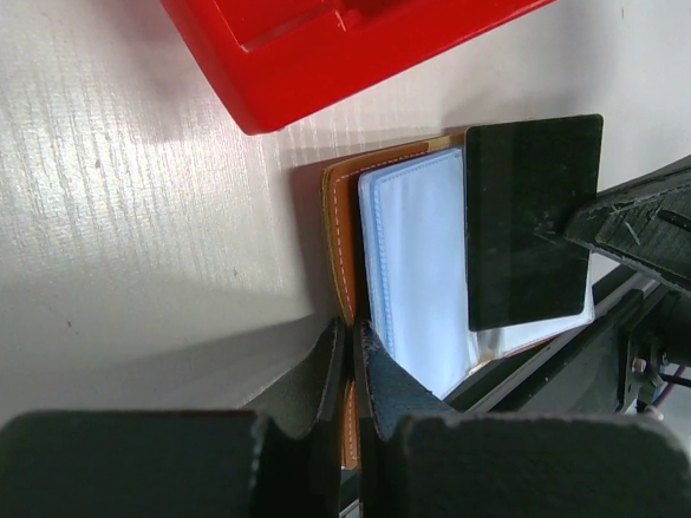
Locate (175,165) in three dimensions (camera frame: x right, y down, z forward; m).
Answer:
(-0.040, -0.022, 0.111)

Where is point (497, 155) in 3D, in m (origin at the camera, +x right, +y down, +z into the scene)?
(0.056, -0.039, 0.173)

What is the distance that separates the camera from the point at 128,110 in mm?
103

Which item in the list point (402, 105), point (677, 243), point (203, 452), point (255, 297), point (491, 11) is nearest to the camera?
point (203, 452)

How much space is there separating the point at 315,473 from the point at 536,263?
0.528 feet

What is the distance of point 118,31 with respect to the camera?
10.0 centimetres

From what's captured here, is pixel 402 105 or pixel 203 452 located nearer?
pixel 203 452

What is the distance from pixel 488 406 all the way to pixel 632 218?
0.12m

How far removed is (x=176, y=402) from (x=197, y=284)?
0.103ft

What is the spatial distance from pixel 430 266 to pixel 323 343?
0.187 ft

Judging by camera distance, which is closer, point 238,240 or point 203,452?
point 203,452

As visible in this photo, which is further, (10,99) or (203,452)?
(10,99)

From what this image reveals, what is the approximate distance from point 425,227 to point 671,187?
0.10 m

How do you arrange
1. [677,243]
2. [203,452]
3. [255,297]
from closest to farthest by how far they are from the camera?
[203,452]
[255,297]
[677,243]

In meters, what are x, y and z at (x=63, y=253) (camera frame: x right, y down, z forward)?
(-0.059, -0.001, 0.098)

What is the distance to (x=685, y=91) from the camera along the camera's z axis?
0.38 meters

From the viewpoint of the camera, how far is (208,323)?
12.3cm

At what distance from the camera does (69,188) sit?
0.10 meters

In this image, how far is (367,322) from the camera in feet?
0.45

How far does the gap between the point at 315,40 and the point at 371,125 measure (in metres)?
0.07

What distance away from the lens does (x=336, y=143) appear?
5.54 inches

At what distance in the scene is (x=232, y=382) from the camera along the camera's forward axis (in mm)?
131

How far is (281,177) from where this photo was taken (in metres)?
0.13
